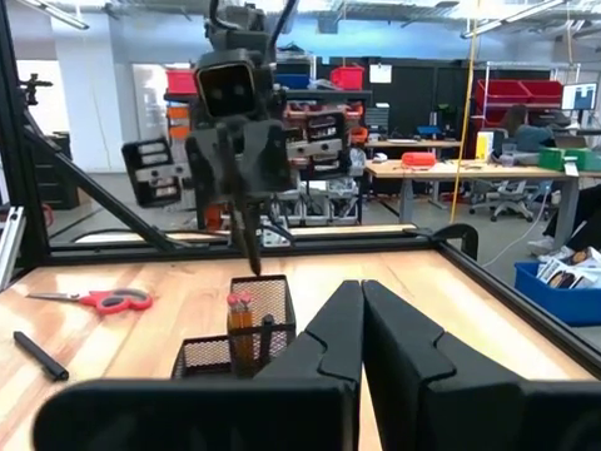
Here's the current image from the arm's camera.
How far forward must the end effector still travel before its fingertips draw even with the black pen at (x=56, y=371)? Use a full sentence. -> Along where the gripper points, the separation between its tips and the black pen at (x=56, y=371) is 9.1 in.
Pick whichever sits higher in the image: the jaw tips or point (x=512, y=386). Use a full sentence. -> In the image, the jaw tips appear higher than point (x=512, y=386).
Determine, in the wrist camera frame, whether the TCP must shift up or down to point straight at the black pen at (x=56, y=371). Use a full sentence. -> Going by the hand-eye camera, the hand must shift toward the black pen at (x=56, y=371) down.
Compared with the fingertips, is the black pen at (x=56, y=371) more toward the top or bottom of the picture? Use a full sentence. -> The black pen at (x=56, y=371) is closer to the bottom edge than the fingertips.
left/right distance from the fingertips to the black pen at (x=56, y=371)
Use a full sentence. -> The off-center distance of the black pen at (x=56, y=371) from the gripper centerline is 10.8 in left.
